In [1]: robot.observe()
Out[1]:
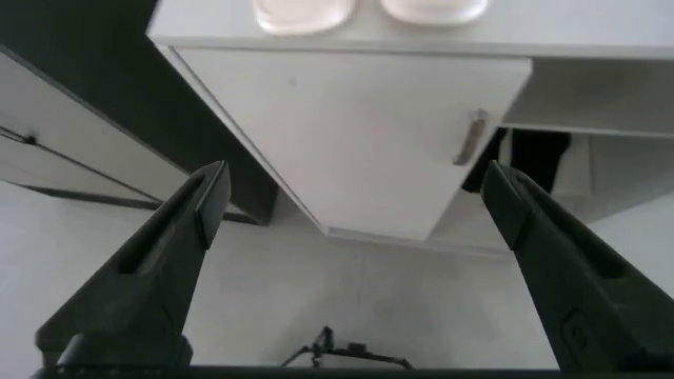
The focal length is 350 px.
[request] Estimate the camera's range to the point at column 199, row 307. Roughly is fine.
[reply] 101 centimeters
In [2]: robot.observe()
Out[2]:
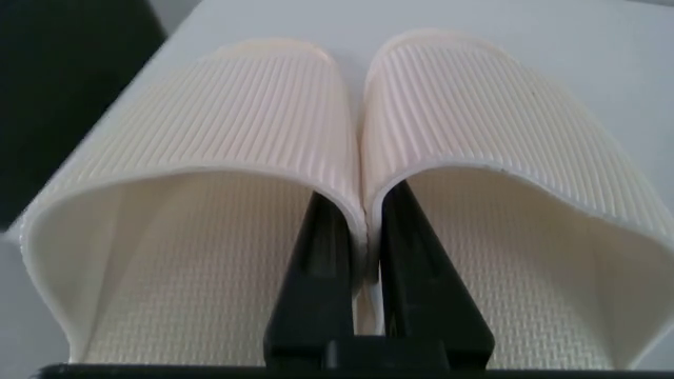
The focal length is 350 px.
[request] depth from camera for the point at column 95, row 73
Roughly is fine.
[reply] 42 centimeters
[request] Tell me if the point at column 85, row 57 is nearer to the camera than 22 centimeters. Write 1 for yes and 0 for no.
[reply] 0
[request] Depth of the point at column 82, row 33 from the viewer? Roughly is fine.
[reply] 38 centimeters
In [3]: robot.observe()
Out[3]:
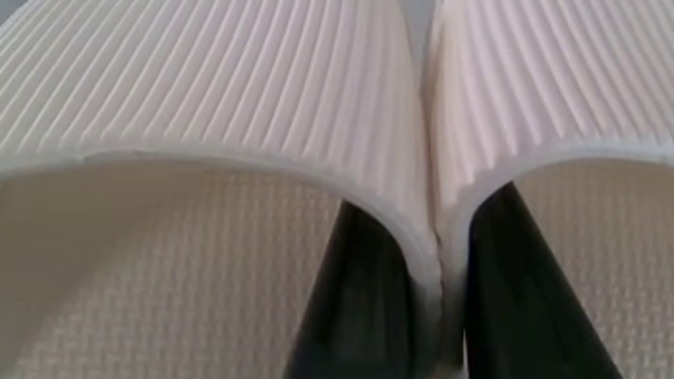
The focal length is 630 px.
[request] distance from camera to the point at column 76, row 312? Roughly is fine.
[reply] 17 centimeters
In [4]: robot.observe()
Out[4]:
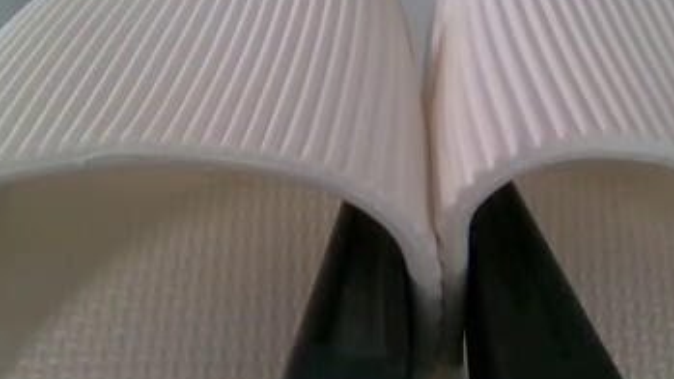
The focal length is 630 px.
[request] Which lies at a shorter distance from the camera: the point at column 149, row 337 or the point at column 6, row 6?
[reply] the point at column 149, row 337
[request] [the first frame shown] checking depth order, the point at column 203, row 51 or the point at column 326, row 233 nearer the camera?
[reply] the point at column 203, row 51
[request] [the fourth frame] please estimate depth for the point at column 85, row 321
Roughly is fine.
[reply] 17 centimeters
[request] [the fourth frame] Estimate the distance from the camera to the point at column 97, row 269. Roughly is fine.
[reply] 17 centimeters
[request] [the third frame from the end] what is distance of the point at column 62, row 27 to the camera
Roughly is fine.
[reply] 37 centimeters
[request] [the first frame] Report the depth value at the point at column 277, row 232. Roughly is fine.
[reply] 103 centimeters
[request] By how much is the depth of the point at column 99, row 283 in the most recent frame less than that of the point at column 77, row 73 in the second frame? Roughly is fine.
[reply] 23 centimeters
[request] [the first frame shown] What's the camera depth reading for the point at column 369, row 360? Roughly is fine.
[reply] 89 centimeters
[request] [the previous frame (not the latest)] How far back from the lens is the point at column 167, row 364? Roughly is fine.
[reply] 15 centimeters
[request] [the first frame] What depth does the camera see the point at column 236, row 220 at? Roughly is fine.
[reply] 103 centimeters
